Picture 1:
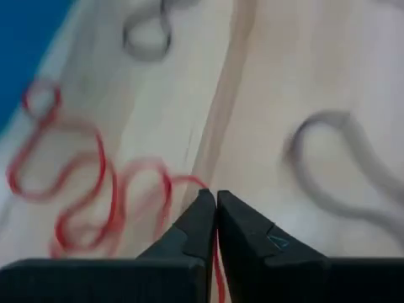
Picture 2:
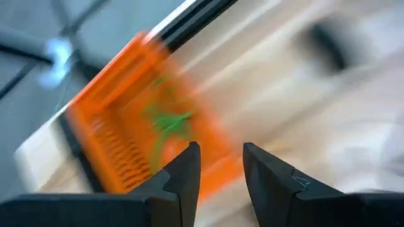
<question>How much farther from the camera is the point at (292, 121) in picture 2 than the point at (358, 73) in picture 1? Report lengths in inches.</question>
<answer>1.3 inches</answer>
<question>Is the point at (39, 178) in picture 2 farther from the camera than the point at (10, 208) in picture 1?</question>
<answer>Yep</answer>
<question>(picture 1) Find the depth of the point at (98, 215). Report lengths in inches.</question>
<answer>5.5 inches</answer>
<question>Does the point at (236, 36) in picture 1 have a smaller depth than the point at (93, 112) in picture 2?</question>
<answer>Yep</answer>
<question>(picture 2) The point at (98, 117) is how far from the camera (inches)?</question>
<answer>8.9 inches</answer>
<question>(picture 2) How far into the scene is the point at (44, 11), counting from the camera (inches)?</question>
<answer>59.0 inches</answer>
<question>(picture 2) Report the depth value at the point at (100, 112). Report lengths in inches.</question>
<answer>9.1 inches</answer>
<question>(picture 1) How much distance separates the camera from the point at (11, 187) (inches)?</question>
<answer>5.7 inches</answer>
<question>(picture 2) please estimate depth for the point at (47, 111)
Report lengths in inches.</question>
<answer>56.6 inches</answer>
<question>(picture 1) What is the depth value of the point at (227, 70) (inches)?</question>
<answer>6.6 inches</answer>
